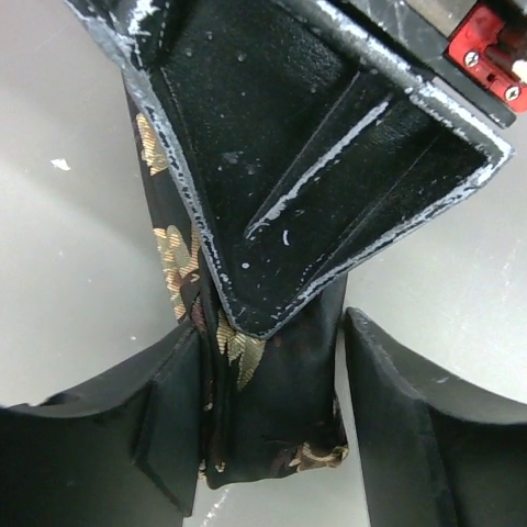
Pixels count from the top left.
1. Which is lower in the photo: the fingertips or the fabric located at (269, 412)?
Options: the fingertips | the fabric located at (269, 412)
the fabric located at (269, 412)
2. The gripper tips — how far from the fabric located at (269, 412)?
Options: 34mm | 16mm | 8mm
34mm
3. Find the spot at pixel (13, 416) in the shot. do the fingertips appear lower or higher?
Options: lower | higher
higher
